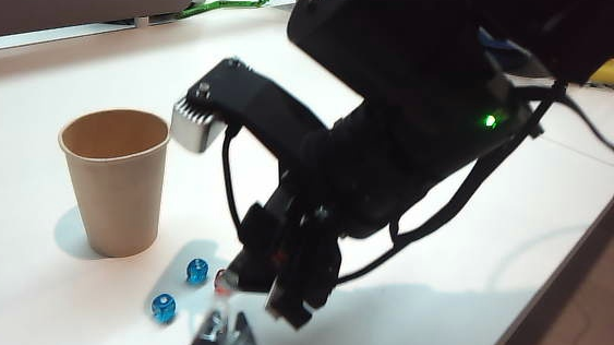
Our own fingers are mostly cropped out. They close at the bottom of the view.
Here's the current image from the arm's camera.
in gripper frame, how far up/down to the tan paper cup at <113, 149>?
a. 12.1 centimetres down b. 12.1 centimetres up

a

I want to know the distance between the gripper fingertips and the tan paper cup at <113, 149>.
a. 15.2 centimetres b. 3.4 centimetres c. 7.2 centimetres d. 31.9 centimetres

d

